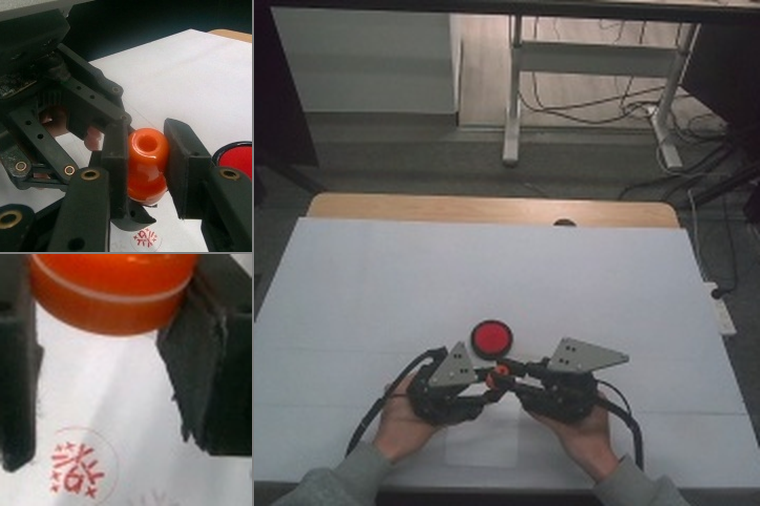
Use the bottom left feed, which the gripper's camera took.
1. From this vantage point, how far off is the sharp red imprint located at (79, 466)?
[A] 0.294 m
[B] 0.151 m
B
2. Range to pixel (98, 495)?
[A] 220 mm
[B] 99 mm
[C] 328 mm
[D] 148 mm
D
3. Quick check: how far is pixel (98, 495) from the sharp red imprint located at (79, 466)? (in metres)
0.010 m
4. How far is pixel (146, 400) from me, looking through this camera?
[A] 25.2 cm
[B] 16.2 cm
B
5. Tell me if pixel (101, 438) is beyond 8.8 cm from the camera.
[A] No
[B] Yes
B
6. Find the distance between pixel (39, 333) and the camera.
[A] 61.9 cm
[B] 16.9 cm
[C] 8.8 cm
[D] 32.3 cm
B
